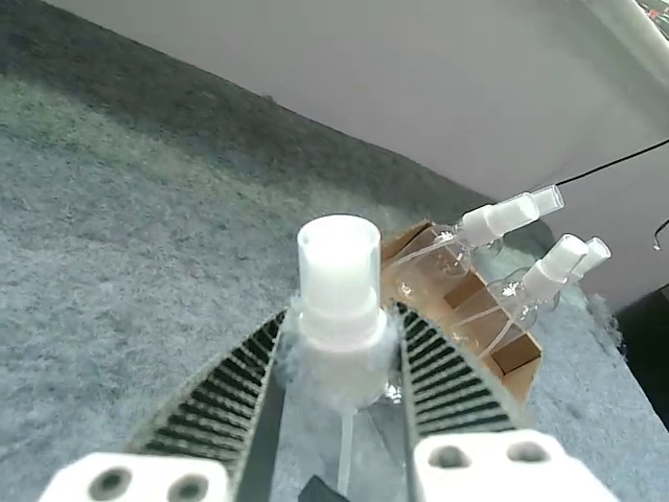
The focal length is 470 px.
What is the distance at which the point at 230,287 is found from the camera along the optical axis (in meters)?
0.285

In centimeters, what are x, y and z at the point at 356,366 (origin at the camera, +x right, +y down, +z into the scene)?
(0.5, 2.8, 11.3)

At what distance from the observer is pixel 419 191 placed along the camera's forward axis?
0.495 m

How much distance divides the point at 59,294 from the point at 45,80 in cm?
15.2

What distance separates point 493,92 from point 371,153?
0.184m

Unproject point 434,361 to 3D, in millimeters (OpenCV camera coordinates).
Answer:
(21, 24, 101)

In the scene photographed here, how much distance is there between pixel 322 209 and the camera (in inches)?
15.03

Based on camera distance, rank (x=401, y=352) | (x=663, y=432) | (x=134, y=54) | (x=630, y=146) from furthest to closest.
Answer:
1. (x=630, y=146)
2. (x=663, y=432)
3. (x=134, y=54)
4. (x=401, y=352)

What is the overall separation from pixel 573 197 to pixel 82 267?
710mm

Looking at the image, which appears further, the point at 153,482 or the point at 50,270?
the point at 50,270

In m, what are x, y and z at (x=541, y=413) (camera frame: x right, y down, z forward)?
(0.172, 0.136, 0.394)

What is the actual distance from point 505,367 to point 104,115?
0.349m

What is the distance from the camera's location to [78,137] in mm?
284

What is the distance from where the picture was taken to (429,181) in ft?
1.716

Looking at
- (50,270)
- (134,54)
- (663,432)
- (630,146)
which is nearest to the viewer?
(50,270)

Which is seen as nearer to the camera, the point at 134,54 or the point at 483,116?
the point at 134,54

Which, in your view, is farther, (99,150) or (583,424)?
(583,424)

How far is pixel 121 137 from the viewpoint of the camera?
303 mm

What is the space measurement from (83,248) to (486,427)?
0.226m

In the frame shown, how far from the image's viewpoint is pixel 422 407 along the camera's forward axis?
9.0 centimetres

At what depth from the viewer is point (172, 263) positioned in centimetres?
27.1

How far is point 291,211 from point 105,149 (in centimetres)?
13.1

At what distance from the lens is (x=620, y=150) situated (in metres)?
0.681
